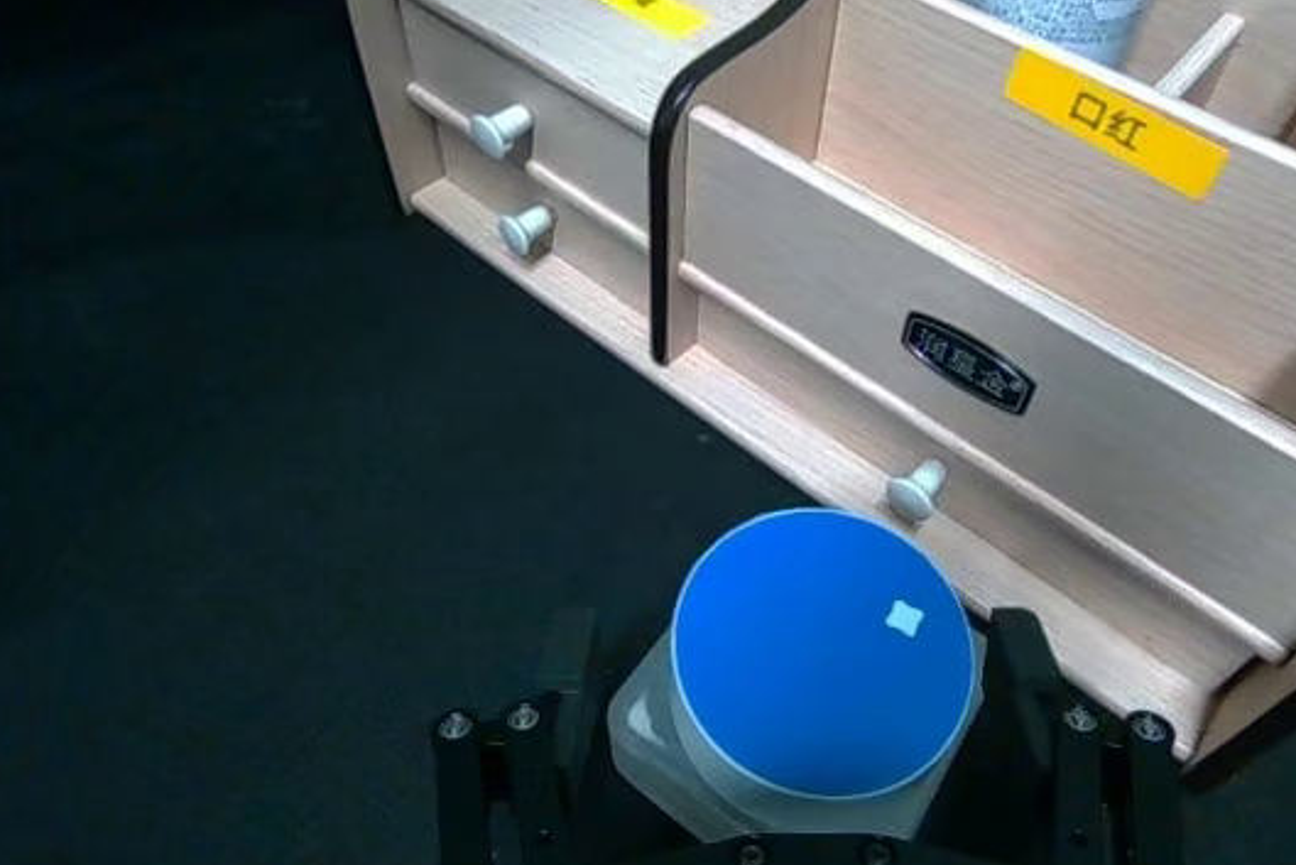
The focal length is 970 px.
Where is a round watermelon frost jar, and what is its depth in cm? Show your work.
Pixel: (826, 655)
Edges: (674, 610), (945, 772)
Span in pixels = √((945 - 674)² + (772 - 610)²) = 316 px
Actual span ≈ 5.3 cm
Distance from the camera = focal length × actual span / span in pixels = 970 × 5.3 / 316 = 16.3 cm
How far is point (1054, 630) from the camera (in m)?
0.225
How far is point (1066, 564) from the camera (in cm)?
22.0
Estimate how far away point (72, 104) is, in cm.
33.9
